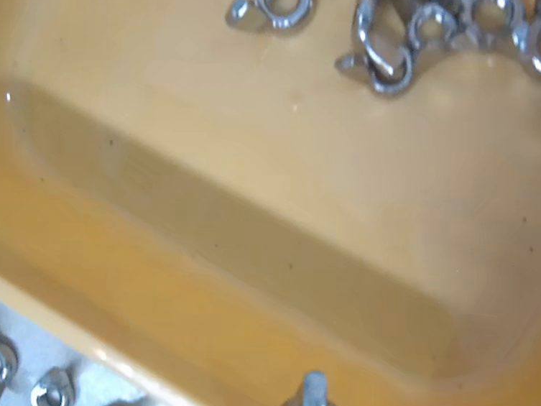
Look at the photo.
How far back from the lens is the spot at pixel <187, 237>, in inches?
Around 7.3 inches

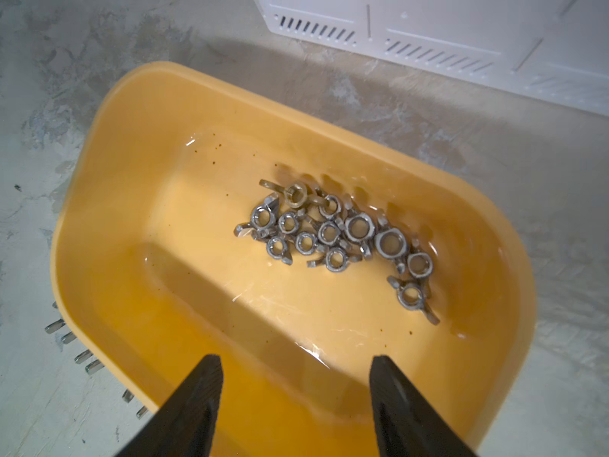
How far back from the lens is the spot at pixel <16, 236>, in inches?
Around 11.0 inches

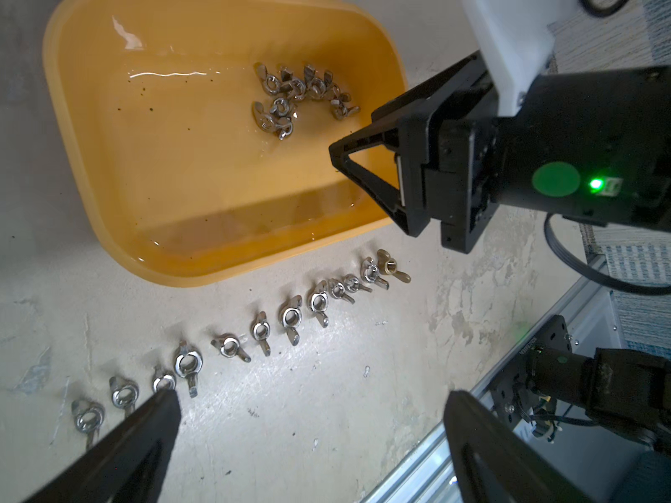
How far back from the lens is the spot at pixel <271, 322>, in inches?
Around 9.7 inches

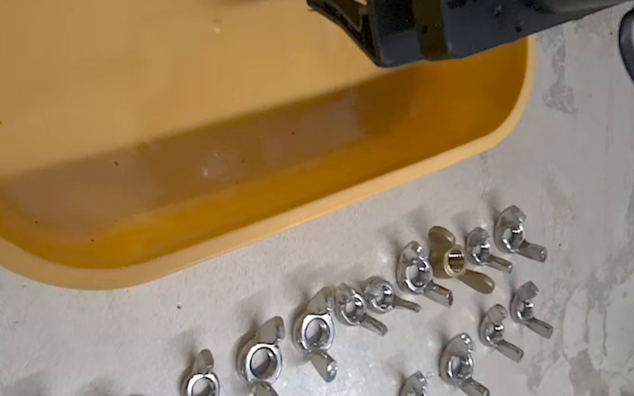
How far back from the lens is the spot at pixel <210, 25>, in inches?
Around 9.6 inches

